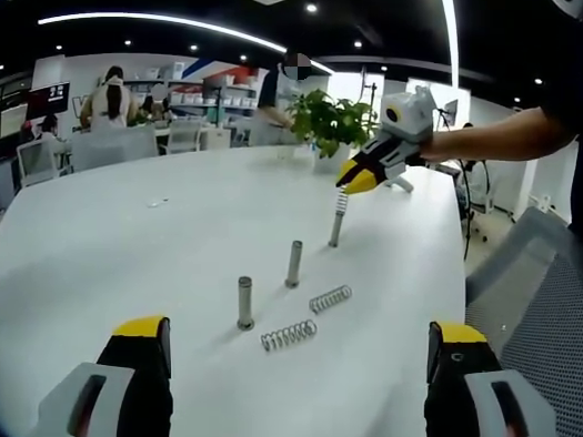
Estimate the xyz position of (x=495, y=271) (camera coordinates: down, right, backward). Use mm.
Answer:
(85, 317, -257)

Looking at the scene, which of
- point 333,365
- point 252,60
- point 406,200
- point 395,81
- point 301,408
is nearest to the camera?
point 301,408

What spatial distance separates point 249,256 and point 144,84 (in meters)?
5.351

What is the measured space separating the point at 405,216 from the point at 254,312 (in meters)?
0.452

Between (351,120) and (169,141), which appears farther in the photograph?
(169,141)

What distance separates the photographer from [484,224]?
115.09 inches

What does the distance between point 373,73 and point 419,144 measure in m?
5.662

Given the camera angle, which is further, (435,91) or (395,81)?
(395,81)

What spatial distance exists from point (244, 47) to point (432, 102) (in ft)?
19.459

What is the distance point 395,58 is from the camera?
376.3 cm

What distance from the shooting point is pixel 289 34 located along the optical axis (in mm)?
3767

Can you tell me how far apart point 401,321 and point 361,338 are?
58 mm

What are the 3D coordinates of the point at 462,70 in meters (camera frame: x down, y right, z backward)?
(-2.885, 3.265, -2.953)

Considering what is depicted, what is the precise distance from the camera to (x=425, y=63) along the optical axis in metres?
3.459

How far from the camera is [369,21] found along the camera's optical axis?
272.9cm

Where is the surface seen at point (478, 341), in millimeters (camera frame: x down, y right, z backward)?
(54, 80, -67)

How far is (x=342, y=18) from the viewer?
2834mm

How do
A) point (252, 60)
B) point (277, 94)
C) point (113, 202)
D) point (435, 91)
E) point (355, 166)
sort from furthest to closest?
point (252, 60)
point (435, 91)
point (277, 94)
point (113, 202)
point (355, 166)

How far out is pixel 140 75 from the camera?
3.497 m

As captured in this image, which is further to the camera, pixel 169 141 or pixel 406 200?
pixel 169 141

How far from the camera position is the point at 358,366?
6.75 inches

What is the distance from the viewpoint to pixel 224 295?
0.245 metres

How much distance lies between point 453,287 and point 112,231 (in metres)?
0.564
